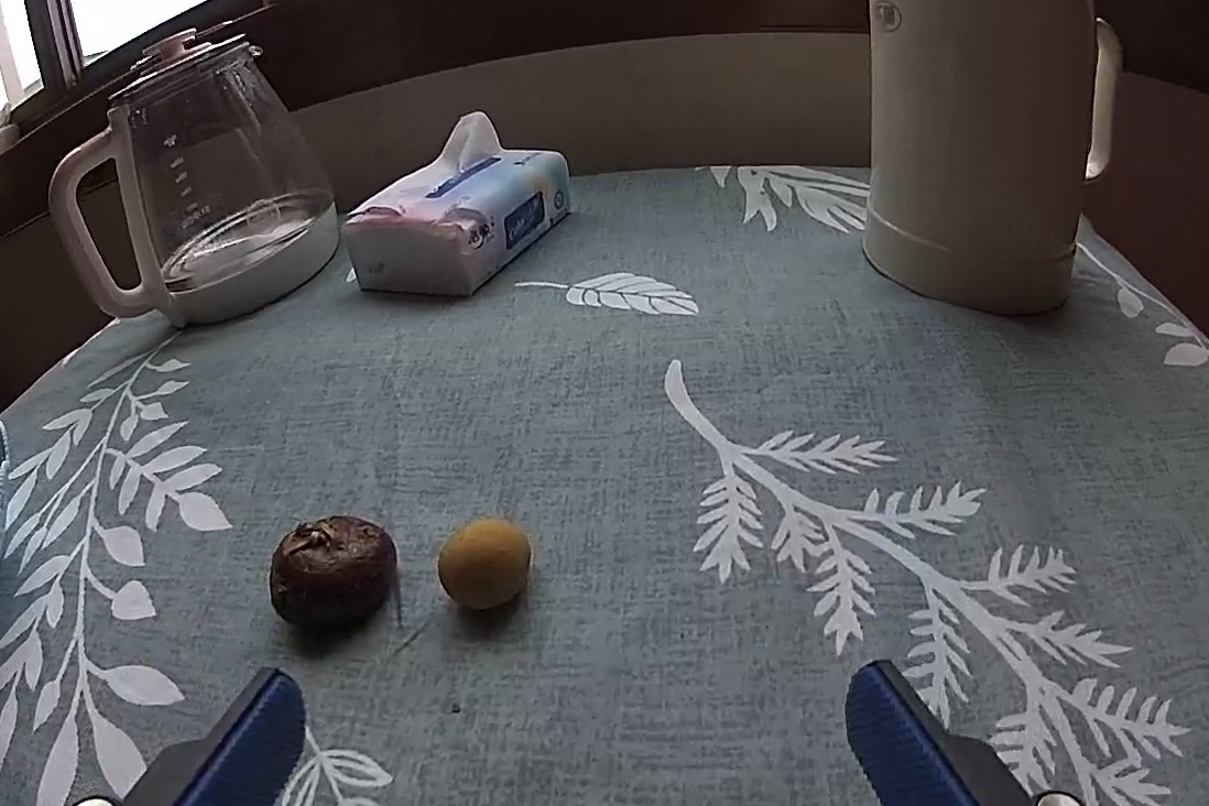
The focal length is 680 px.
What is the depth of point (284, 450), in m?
0.275
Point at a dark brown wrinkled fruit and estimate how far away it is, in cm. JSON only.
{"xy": [334, 567], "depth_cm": 19.5}
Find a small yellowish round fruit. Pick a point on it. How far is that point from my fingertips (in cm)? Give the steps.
Where the fingertips would meet: at (581, 664), depth ≈ 12.9 cm
Small yellowish round fruit: at (486, 557), depth ≈ 19.1 cm
Forward = object depth − fingertip depth = 19.1 − 12.9 = 6.2 cm
Right of the fingertips ≈ -2.7 cm
Down from the fingertips ≈ -1.4 cm
Total distance = √(forward² + right² + down²) = √(6.2² + (-2.7)² + (-1.4)²) = 6.9 cm
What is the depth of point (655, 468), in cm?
23.2
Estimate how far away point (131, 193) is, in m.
0.356
